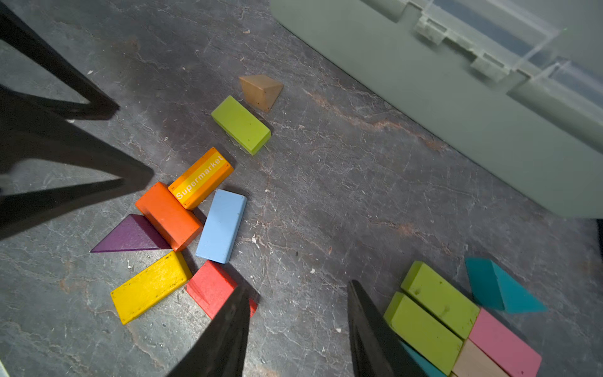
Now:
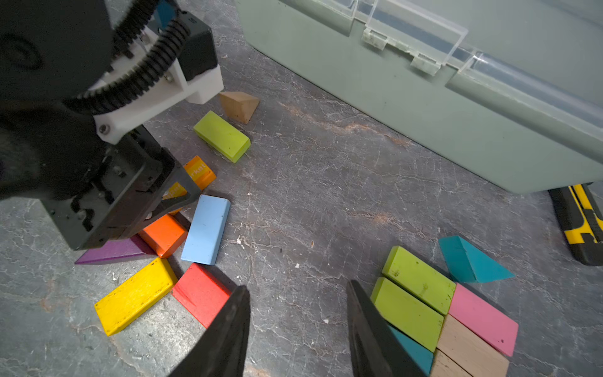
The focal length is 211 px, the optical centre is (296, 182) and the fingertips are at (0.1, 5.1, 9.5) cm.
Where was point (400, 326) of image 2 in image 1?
[416, 346]
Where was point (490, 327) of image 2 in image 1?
[511, 357]
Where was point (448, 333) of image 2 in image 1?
[465, 358]
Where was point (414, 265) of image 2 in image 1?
[437, 284]
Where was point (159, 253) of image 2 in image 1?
[174, 246]
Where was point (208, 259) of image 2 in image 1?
[222, 256]
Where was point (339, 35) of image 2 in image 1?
[385, 20]
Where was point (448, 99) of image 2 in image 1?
[506, 108]
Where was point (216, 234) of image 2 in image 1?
[232, 232]
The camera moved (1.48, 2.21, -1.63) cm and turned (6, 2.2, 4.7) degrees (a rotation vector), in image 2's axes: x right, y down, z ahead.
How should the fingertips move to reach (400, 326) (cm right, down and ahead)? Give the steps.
Match in image 1: (416, 346)
Lens distortion: small
Without the rotation = (416, 346) rotated by (-6, -2.2, -4.7) degrees = (430, 369)
Parallax in y = 369 − 326 = 43 px
Pixels from centre = 369 − 182 = 187 px
Depth = (focal length × move down − pixels from centre × move ahead) ÷ parallax = (211 × 2.21 − 187 × (-1.63)) ÷ 43 = (466.31 − (-304.81)) ÷ 43 = 771.12 ÷ 43 = 17.9 cm
Right of the camera ≈ 8.9 cm
Down from the camera ≈ 11.4 cm
Offset = (right, down, depth) − fingertips = (8.9, 11.4, 17.9) − (0.1, 5.1, 9.5) = (8.8, 6.3, 8.4) cm
Would the fingertips close on that exact spot? no
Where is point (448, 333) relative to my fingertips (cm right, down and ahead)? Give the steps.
Match in image 1: (465, 358)
Lens distortion: small
Without the rotation = (465, 358) rotated by (-6, -2.2, -4.7) degrees = (483, 377)
Parallax in y = 377 − 333 = 44 px
Pixels from centre = 377 − 182 = 195 px
Depth = (focal length × move down − pixels from centre × move ahead) ÷ parallax = (211 × 2.21 − 195 × (-1.63)) ÷ 44 = (466.31 − (-317.85)) ÷ 44 = 784.16 ÷ 44 = 17.8 cm
Right of the camera ≈ 12.8 cm
Down from the camera ≈ 11.9 cm
Offset = (right, down, depth) − fingertips = (12.8, 11.9, 17.8) − (0.1, 5.1, 9.5) = (12.7, 6.8, 8.3) cm
Would the fingertips close on that exact spot? no
